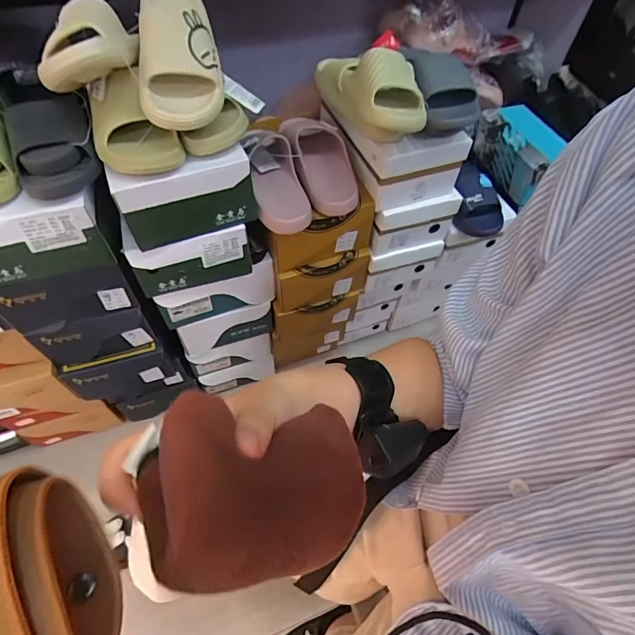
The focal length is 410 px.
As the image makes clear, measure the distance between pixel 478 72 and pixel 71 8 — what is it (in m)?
1.084

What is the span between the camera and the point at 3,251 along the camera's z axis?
54.9cm

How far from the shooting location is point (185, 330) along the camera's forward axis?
0.856 metres

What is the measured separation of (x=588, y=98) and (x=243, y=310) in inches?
41.29

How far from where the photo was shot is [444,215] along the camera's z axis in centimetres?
81.5

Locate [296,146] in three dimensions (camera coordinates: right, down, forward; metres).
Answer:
(-0.038, -0.309, 0.734)

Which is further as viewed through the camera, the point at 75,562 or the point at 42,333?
the point at 42,333

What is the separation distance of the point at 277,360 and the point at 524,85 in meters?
0.984

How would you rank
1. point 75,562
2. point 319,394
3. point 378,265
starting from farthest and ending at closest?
1. point 378,265
2. point 319,394
3. point 75,562

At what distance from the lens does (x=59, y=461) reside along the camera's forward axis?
110.2 centimetres

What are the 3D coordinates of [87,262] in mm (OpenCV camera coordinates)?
(-347, -83, 614)

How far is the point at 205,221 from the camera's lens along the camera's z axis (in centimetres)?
63.5

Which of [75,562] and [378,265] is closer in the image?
[75,562]

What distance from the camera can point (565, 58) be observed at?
3.779ft

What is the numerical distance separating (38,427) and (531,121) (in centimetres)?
138.5

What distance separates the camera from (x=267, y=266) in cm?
79.7

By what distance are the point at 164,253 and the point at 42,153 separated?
0.202m

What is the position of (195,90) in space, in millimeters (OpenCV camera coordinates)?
(-156, -292, 522)

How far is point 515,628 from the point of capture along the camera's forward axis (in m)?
0.278

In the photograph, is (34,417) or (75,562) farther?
(34,417)

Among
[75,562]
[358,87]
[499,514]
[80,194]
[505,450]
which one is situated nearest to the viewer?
[75,562]

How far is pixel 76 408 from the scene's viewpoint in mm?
945

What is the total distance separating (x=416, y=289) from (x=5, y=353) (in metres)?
0.908
